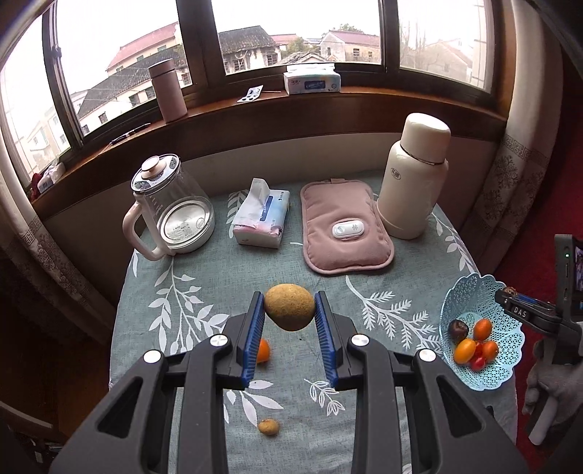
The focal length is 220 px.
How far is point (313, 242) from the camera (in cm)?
41.8
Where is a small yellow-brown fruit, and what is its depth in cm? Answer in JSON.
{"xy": [268, 427], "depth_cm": 22.8}
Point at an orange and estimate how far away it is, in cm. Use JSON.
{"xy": [266, 346], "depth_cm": 30.8}
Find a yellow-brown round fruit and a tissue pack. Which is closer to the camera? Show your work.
Yellow-brown round fruit: at (290, 306), depth ≈ 11.1 cm
Tissue pack: at (258, 222), depth ≈ 42.5 cm
Compare the depths: 11.1 < 42.5
Closer: yellow-brown round fruit
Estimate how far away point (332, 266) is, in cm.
39.2
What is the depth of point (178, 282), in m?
0.41
